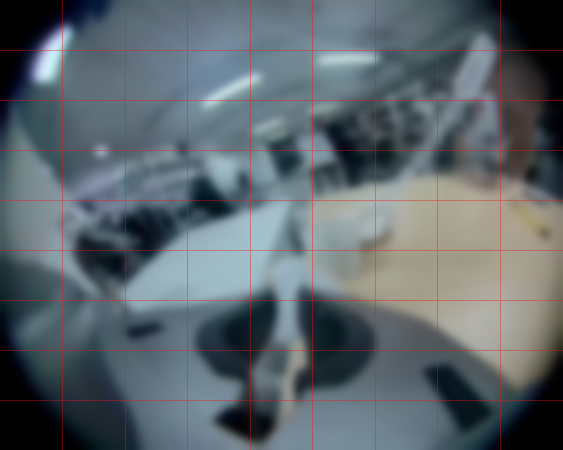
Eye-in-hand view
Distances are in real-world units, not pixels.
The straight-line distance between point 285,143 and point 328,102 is 231 cm.
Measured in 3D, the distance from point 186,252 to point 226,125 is 492 cm.
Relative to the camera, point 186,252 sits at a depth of 47 cm.
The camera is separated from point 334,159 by 176 cm.
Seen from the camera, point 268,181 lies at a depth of 558 cm.
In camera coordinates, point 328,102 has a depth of 376 cm.
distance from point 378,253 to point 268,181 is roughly 579 cm
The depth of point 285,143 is 493 cm.
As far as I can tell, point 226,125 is 363 cm from the camera.
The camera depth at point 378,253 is 19 cm.
